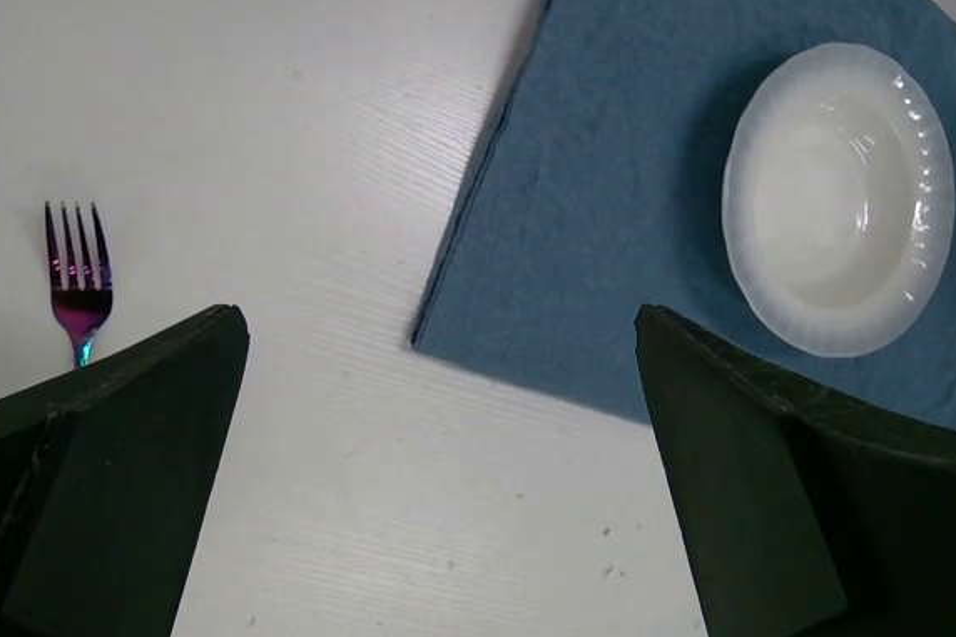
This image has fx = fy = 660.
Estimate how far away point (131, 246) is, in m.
0.321
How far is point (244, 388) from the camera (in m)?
0.342
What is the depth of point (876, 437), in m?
0.073
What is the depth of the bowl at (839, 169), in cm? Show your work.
True size ≈ 20.5 cm
Edge pixels: (838, 44), (838, 356)
Apparent size = 356 - 44 = 312 px
Distance = focal length * true size / apparent size = 660 * 20.5 / 312 = 43.4 cm
